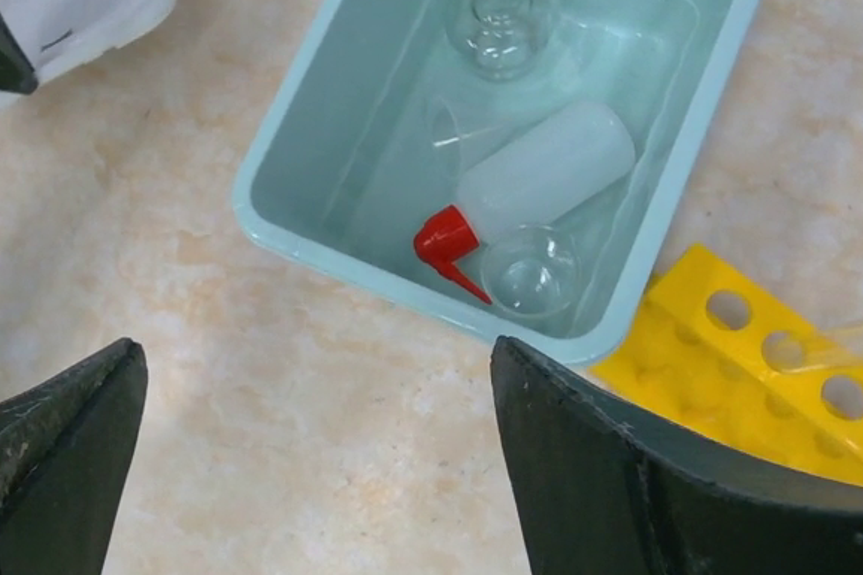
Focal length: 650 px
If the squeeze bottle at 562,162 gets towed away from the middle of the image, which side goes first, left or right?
right
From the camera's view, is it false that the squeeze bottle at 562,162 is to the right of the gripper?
no
